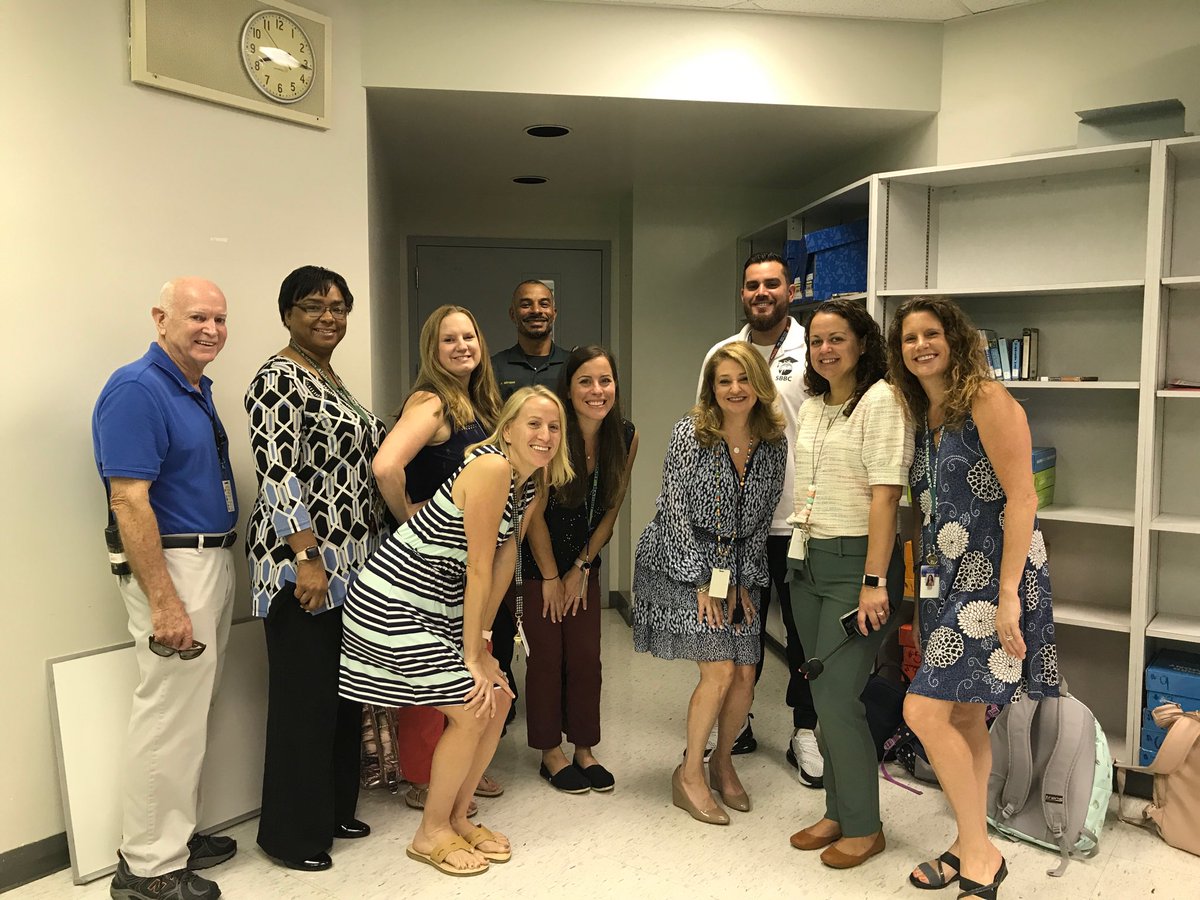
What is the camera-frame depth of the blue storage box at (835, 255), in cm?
378.9
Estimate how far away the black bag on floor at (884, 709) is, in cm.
302.3
